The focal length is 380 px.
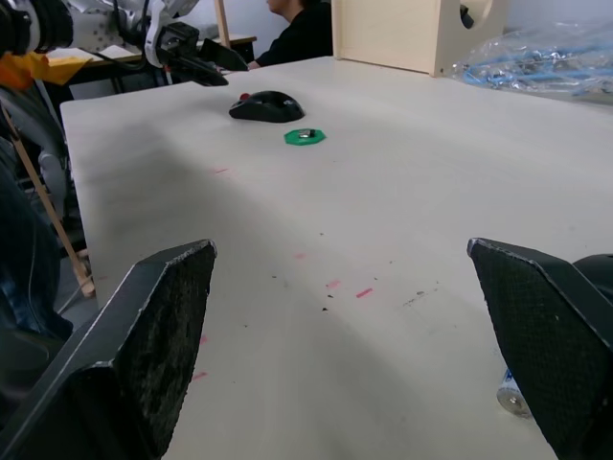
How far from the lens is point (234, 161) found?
411 millimetres

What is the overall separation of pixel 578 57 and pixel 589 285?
643 millimetres

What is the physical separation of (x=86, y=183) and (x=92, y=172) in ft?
0.090

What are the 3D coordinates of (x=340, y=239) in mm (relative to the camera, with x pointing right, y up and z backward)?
(24, -8, -268)

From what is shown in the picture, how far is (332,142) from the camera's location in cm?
44.3

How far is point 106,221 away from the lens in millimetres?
316

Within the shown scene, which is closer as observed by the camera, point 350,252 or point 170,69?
point 350,252

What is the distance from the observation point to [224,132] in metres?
0.485

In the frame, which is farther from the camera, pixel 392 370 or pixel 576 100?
pixel 576 100

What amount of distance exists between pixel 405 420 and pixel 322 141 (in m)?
0.348

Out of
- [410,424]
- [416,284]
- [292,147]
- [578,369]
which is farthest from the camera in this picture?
[292,147]

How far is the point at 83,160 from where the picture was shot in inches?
17.25

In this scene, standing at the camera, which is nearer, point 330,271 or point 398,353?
point 398,353

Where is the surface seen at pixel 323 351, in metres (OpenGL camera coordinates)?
(0.008, -0.061, -0.186)

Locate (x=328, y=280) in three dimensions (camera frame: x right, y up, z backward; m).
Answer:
(0.013, -0.033, -0.232)

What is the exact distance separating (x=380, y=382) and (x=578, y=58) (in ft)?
2.006

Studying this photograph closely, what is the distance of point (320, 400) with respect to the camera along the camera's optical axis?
0.163 meters

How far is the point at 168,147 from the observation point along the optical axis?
455 millimetres

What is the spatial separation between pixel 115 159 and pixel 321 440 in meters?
0.402

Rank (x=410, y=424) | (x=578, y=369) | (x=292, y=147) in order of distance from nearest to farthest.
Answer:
(x=578, y=369)
(x=410, y=424)
(x=292, y=147)

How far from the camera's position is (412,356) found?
7.02 inches

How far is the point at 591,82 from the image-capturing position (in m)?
0.494

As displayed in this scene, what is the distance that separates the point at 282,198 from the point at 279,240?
64 millimetres
